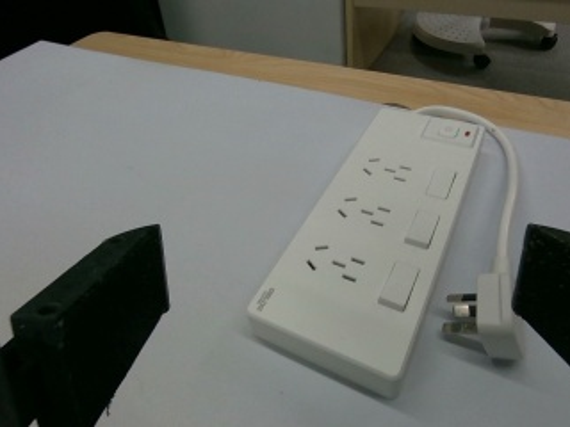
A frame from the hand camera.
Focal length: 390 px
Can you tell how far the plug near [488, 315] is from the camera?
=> 7.1in, roughly.
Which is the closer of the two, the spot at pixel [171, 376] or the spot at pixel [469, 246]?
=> the spot at pixel [171, 376]
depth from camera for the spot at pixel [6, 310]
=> Roughly 10.2in from the viewpoint.
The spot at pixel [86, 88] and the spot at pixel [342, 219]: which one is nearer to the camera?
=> Going with the spot at pixel [342, 219].
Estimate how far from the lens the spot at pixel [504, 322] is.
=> It's about 6.8in away.
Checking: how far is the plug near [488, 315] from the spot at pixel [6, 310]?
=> Around 11.4in.
